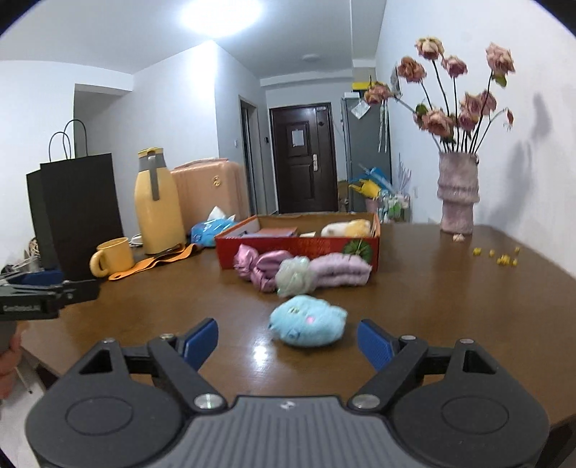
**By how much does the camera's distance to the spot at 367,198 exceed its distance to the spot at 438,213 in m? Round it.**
It's 1.5 metres farther away.

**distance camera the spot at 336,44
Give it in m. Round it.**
Close to 2.8 metres.

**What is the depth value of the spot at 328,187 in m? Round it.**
About 4.9 metres from the camera.

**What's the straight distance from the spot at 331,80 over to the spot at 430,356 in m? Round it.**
About 5.2 metres.

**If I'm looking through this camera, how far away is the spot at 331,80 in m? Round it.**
Estimated at 4.1 metres.

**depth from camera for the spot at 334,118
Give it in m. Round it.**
The depth is 4.4 metres.

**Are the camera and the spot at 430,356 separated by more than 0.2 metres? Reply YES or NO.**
NO.

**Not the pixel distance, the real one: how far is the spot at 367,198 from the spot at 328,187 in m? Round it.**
roughly 2.1 metres

